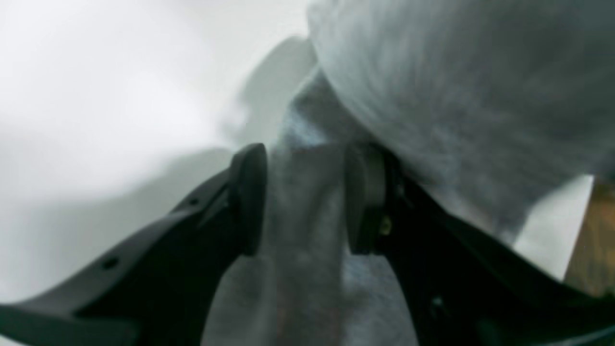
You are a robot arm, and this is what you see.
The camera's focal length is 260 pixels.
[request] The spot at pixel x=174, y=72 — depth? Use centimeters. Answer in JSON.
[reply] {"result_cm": 11.0}
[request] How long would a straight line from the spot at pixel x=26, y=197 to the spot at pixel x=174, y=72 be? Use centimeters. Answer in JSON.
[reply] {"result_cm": 7.1}
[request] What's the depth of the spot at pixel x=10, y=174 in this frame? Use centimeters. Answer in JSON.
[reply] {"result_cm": 9.1}
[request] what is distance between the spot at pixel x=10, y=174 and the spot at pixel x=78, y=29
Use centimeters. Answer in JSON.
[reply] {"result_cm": 6.0}
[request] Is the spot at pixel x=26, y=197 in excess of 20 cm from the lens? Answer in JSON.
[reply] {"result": false}
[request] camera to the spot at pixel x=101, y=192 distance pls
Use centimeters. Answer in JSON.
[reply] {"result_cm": 9.9}
